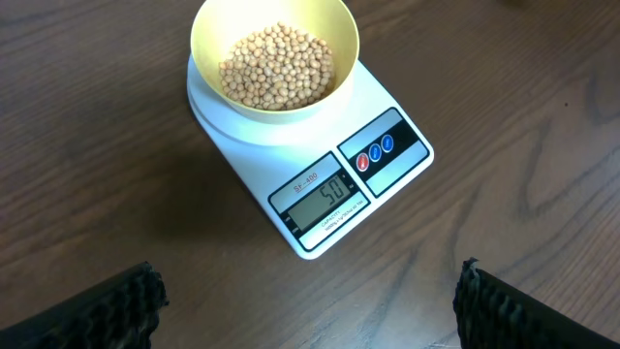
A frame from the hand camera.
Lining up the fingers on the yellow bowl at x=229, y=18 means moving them 7 centimeters to the left and 7 centimeters up.
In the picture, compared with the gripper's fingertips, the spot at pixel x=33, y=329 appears lower.
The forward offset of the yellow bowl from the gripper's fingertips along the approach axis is 20 centimeters.
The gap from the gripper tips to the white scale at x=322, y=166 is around 17 centimeters.
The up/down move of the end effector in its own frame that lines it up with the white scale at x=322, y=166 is 4 centimeters down.
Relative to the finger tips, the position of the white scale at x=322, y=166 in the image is higher.
